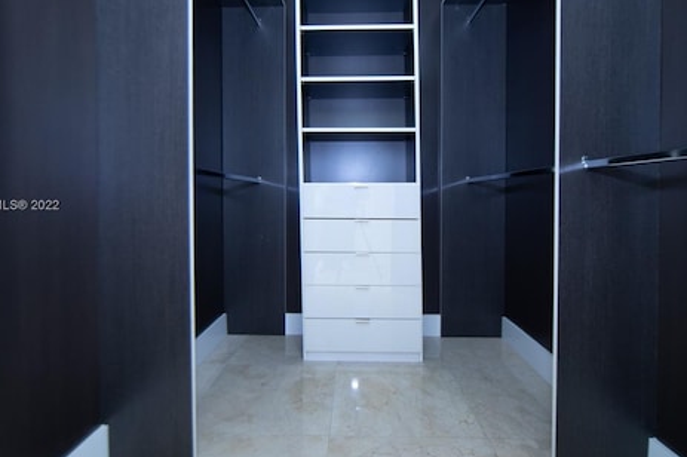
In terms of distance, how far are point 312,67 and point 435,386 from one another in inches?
75.0

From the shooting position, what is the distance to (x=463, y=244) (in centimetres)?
263

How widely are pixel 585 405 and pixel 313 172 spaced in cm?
178

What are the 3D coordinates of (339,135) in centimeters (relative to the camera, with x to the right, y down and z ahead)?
(-3, -58, 253)

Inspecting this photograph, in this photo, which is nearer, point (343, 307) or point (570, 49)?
point (570, 49)

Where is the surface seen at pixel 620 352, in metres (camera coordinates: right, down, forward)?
(0.84, 0.37, 1.27)

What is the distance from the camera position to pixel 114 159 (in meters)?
1.30

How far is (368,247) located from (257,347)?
913 mm

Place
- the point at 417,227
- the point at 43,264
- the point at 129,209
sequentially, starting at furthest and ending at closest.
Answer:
the point at 417,227 → the point at 129,209 → the point at 43,264

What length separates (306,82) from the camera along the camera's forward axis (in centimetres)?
230

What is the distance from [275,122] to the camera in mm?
2576

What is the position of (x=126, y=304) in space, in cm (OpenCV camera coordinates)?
(-69, 24, 133)

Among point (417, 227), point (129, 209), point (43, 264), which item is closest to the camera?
point (43, 264)

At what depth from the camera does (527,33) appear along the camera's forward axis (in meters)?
2.24

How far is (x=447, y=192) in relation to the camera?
2.62 metres

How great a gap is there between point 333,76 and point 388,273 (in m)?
1.22

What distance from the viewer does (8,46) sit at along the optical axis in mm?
976

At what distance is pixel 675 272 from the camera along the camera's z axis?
1.20m

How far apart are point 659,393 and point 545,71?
1.52 metres

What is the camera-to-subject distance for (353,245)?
2211 mm

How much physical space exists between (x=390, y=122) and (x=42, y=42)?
6.27 ft

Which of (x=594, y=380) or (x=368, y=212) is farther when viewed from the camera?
(x=368, y=212)

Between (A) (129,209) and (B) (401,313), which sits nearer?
(A) (129,209)
